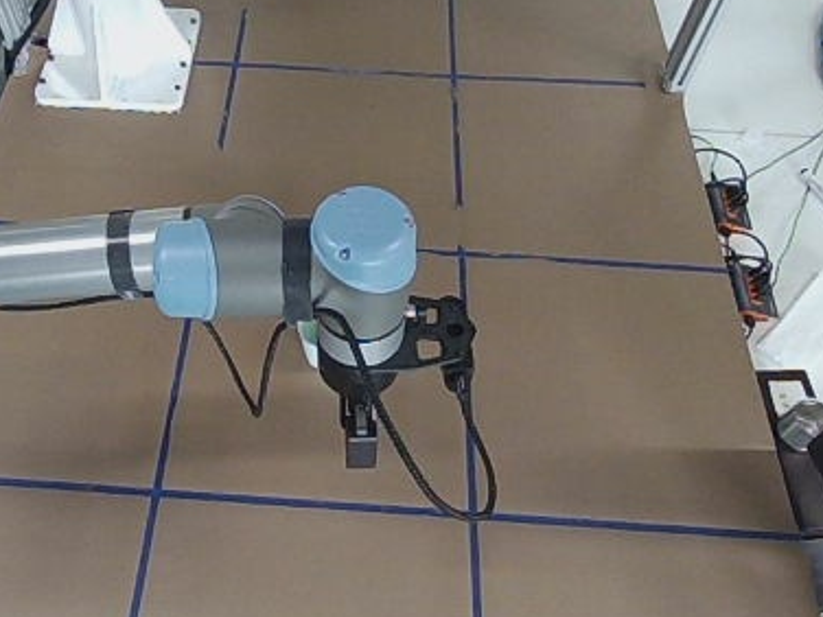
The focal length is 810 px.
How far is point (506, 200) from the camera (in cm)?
129.7
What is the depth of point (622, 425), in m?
1.078
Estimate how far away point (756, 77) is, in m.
1.618
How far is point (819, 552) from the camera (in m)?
1.049
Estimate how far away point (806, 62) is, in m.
1.643
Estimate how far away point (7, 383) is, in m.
1.110
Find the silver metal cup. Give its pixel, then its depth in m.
(800, 423), 1.084 m
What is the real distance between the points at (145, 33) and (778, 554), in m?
1.221
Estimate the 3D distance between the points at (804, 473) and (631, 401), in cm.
23.6
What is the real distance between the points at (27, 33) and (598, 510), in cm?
119.7
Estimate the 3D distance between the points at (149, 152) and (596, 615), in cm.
94.6
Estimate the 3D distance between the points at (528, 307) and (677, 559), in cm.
38.1
